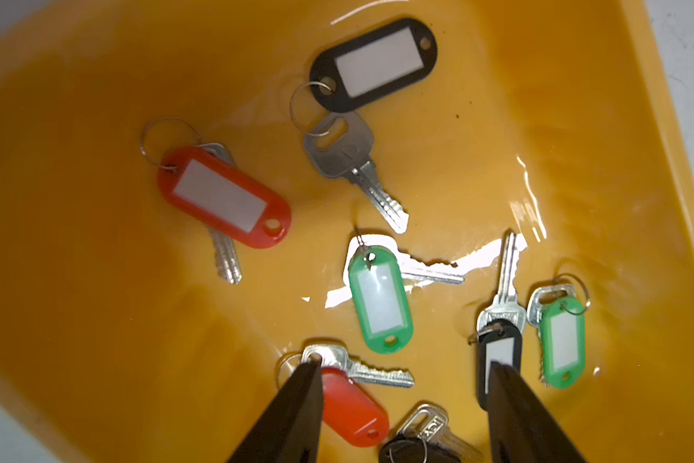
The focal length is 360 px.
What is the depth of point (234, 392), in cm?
13.1
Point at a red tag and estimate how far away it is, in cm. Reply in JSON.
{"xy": [205, 188], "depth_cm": 13.0}
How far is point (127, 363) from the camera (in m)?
0.102
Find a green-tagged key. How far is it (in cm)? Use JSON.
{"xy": [373, 270], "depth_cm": 14.7}
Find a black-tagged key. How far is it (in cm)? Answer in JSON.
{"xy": [416, 461], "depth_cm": 17.5}
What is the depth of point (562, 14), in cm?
9.9
